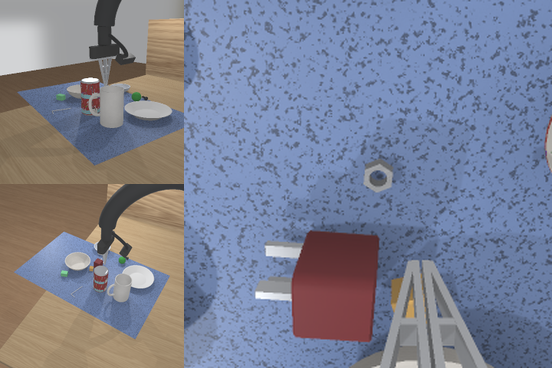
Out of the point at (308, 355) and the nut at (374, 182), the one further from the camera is the point at (308, 355).
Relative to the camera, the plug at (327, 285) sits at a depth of 17.8 cm.
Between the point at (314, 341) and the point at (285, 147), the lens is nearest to the point at (285, 147).
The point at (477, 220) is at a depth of 20.6 cm.
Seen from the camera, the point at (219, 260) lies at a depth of 22.7 cm.
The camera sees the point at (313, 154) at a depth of 19.6 cm.
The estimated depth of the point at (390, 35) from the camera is 17.0 cm.
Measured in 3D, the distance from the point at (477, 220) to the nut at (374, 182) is 5.6 cm.
